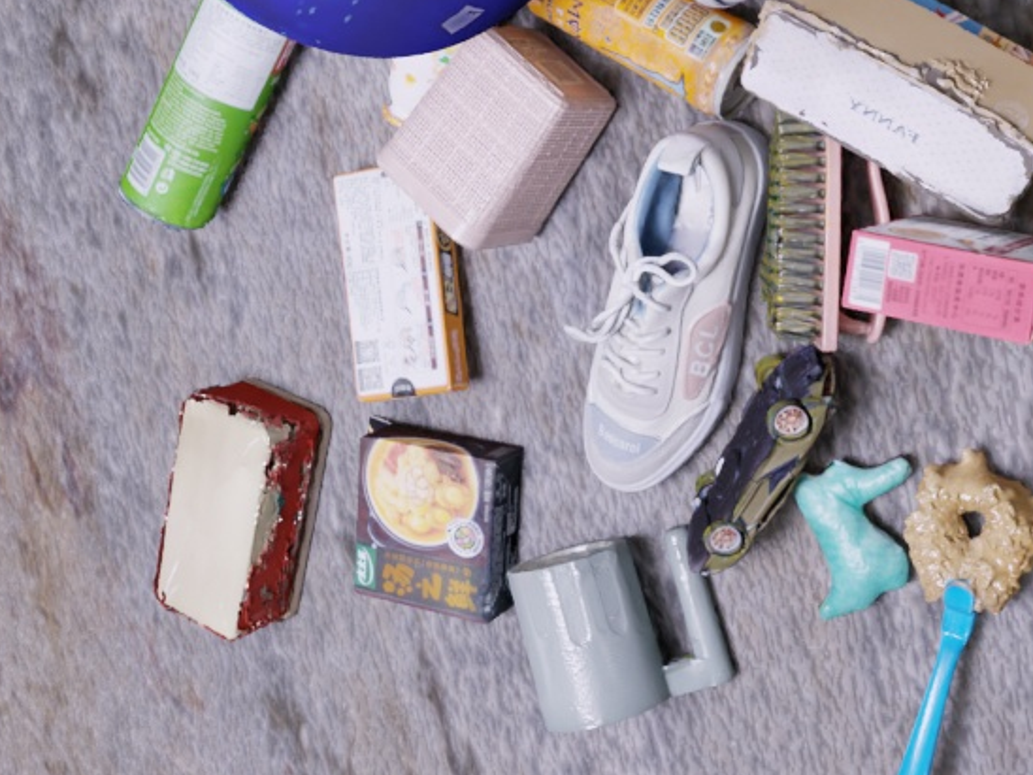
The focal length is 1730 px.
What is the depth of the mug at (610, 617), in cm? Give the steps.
Edge pixels: (526, 656), (713, 596)
Actual span across the line of sight ≈ 12.3 cm
Span in the image = √((713 - 526)² + (656 - 596)²) = 196 px
Distance from the camera = focal length × actual span / span in the image = 1730 × 12.3 / 196 = 108.6 cm
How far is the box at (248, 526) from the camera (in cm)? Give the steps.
Edge pixels: (262, 383), (220, 637)
Actual span across the line of sight ≈ 18.0 cm
Span in the image = √((262 - 220)² + (637 - 383)²) = 257 px
Distance from the camera = focal length × actual span / span in the image = 1730 × 18.0 / 257 = 121.2 cm
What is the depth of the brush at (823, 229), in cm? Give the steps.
Edge pixels: (799, 119), (787, 347)
Actual span across the line of sight ≈ 13.1 cm
Span in the image = √((799 - 787)² + (347 - 119)²) = 228 px
Distance from the camera = focal length × actual span / span in the image = 1730 × 13.1 / 228 = 99.4 cm
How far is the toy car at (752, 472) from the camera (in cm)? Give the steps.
Edge pixels: (815, 345), (700, 571)
Actual span across the line of sight ≈ 15.1 cm
Span in the image = √((815 - 700)² + (571 - 345)²) = 254 px
Distance from the camera = focal length × actual span / span in the image = 1730 × 15.1 / 254 = 102.8 cm
